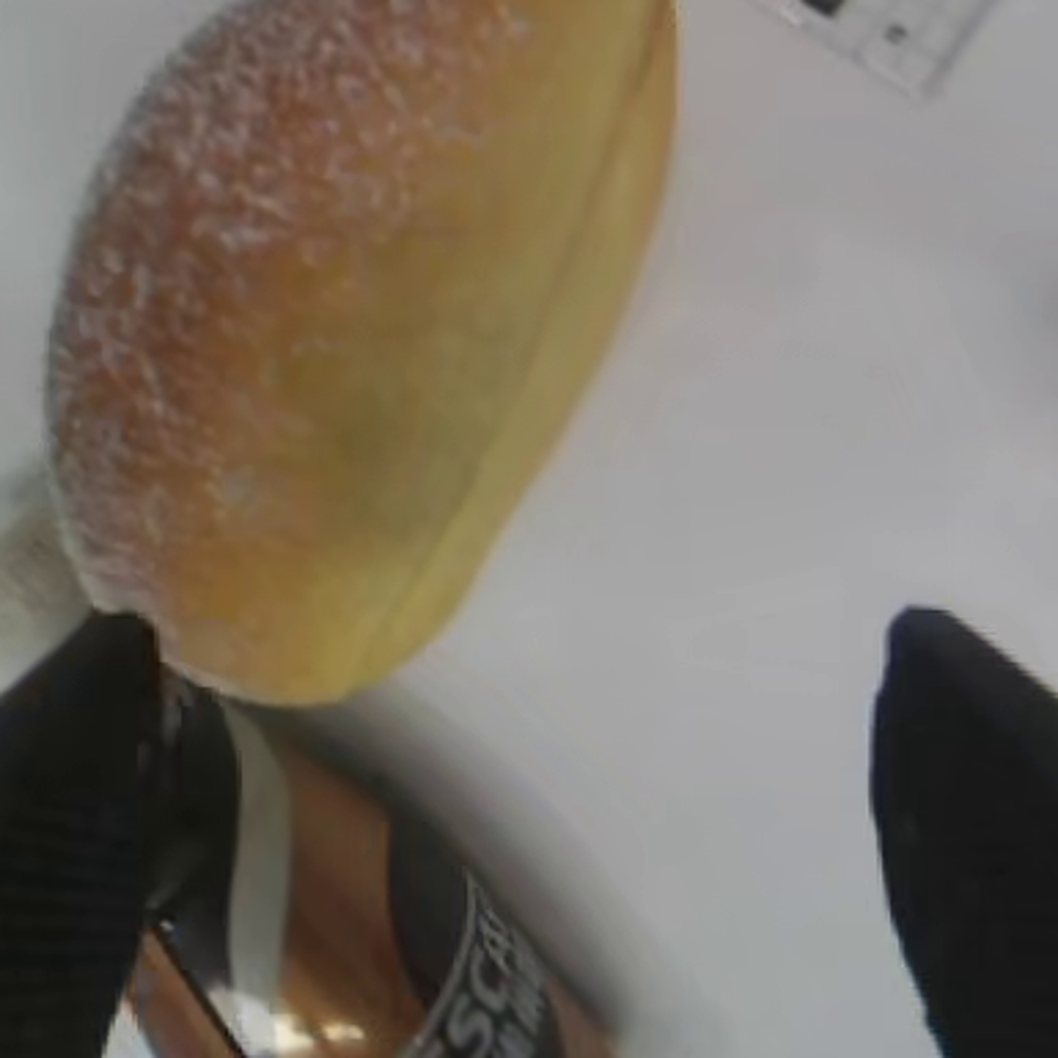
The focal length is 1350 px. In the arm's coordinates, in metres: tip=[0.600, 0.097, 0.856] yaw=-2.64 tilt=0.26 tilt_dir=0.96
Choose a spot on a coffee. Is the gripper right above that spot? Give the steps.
Coffee: pixel (355, 924)
Spot straight below the gripper: (651, 300)
Error right in the picture ≈ -0.035 m
Error up in the picture ≈ -0.093 m
Picture right, in the arm's axes = (cos(yaw), sin(yaw)) = (cos(-2.64), sin(-2.64)) = (-0.877, -0.481)
Picture up, in the arm's axes = (-sin(yaw), cos(yaw)) = (0.481, -0.877)
Move = error right · picture right + error up · picture up = -0.035 · (-0.877, -0.481) + (-0.093) · (0.481, -0.877) = (-0.014, 0.098) m
Goal = tip + move = (0.600, 0.097) + (-0.014, 0.098) = (0.586, 0.195) m
Length of the move = √((-0.014)² + 0.098²) = 0.099 m
Lined up (within 0.02 m)? 0.099 ≥ 0.02, so no
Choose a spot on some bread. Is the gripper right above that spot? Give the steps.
Bread: pixel (355, 289)
Spot straight below the gripper: (651, 300)
Error right in the picture ≈ -0.024 m
Error up in the picture ≈ 0.026 m
Picture right, in the arm's axes = (cos(yaw), sin(yaw)) = (cos(-2.64), sin(-2.64)) = (-0.877, -0.481)
Picture up, in the arm's axes = (-sin(yaw), cos(yaw)) = (0.481, -0.877)
Move = error right · picture right + error up · picture up = -0.024 · (-0.877, -0.481) + 0.026 · (0.481, -0.877) = (0.034, -0.011) m
Goal = tip + move = (0.600, 0.097) + (0.034, -0.011) = (0.634, 0.086) m
Length of the move = √(0.034² + (-0.011)²) = 0.036 m
Lined up (within 0.02 m)? 0.036 ≥ 0.02, so no
